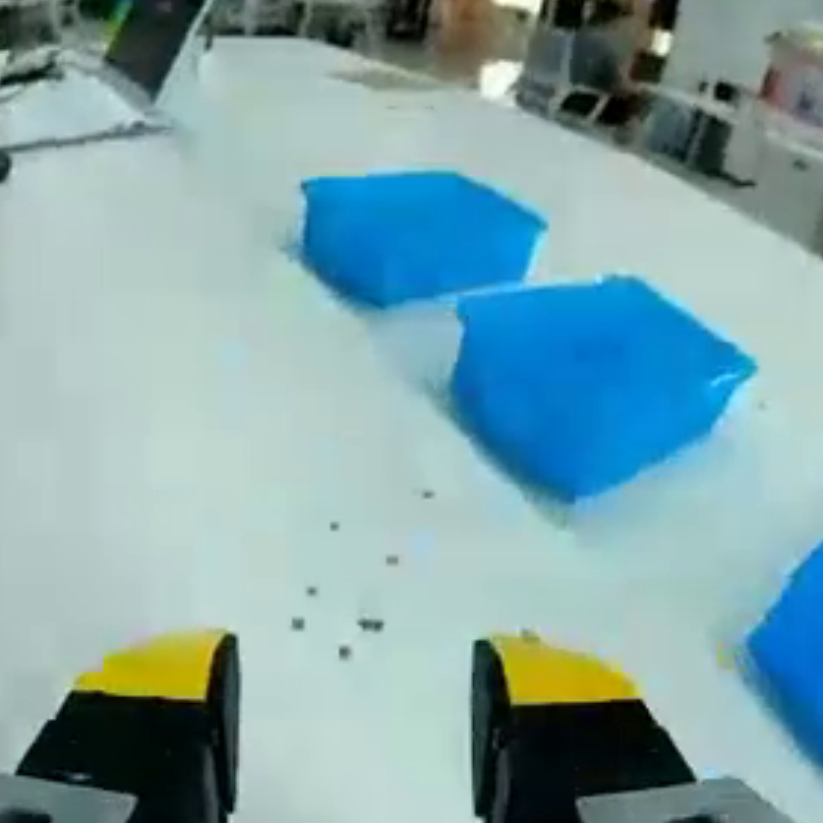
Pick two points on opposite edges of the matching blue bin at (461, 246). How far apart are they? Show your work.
Actual size ~ 19.0 cm
Opposite edges: (301, 245), (540, 230)
Size in pixels = sqrt((540 - 301)**2 + (245 - 230)**2) = 239 px
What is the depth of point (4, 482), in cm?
26.8
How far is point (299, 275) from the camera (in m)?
0.474
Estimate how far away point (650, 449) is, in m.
0.321
